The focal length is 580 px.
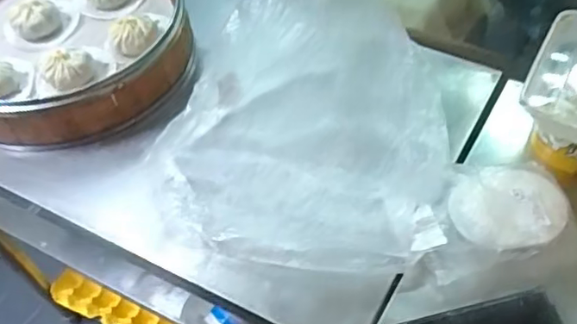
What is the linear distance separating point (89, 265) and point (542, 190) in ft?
2.35

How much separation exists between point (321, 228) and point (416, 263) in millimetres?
102

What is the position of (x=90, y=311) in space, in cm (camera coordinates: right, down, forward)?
(-39.6, 30.2, 119.1)

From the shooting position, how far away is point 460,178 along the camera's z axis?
1.795 ft

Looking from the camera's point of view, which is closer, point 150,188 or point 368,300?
point 368,300

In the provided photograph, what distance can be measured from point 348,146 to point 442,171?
115 mm

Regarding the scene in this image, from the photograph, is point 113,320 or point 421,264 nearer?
point 421,264

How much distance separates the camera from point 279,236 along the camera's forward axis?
0.55 metres

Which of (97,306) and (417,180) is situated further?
(97,306)

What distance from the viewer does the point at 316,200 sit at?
586 mm

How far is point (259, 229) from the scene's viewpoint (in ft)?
1.83

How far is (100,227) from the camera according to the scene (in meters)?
0.59

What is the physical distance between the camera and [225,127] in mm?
664

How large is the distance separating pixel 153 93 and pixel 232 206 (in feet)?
0.59

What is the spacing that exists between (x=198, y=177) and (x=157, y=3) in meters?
0.27

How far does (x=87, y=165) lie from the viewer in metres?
0.64

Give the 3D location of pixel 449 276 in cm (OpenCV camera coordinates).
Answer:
(14.3, 10.1, 49.2)

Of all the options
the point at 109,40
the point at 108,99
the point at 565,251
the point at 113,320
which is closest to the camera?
the point at 565,251

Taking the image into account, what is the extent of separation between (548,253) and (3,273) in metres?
1.38

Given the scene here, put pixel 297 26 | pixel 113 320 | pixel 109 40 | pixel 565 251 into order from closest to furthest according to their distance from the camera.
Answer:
1. pixel 565 251
2. pixel 297 26
3. pixel 109 40
4. pixel 113 320

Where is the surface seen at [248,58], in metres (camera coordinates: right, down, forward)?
(-0.041, -0.109, 0.626)

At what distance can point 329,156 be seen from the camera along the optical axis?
61.9 cm

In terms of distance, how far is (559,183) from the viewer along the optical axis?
55.6 cm
